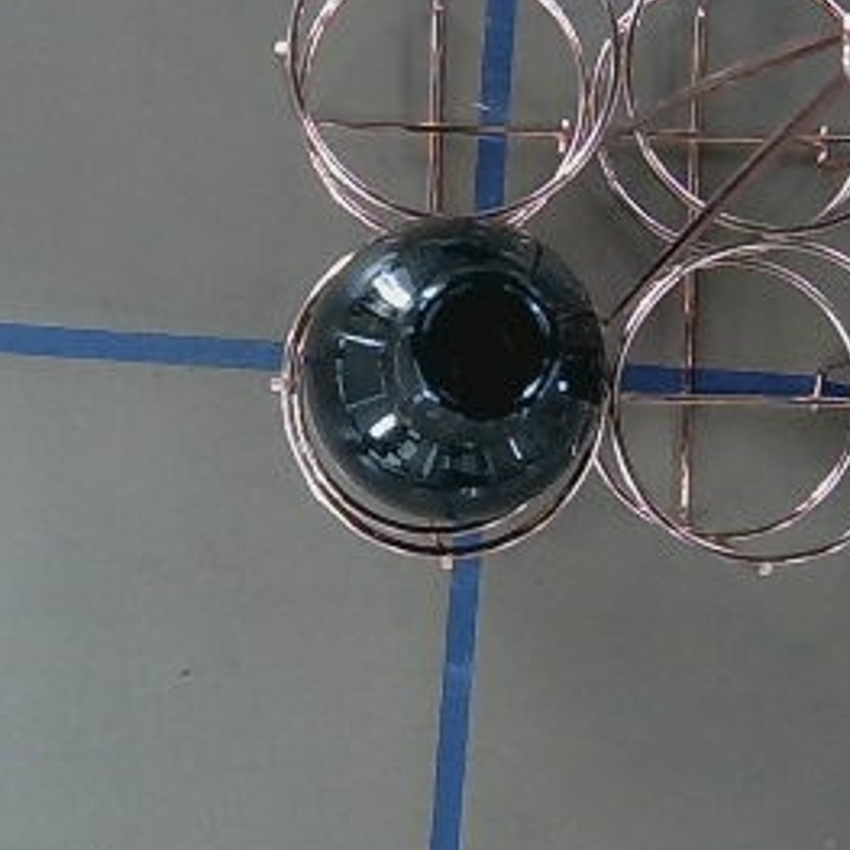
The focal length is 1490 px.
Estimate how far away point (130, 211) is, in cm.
49.8
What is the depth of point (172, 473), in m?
0.51
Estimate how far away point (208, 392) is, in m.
0.50
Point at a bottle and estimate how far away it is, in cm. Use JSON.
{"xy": [457, 370], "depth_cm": 25.1}
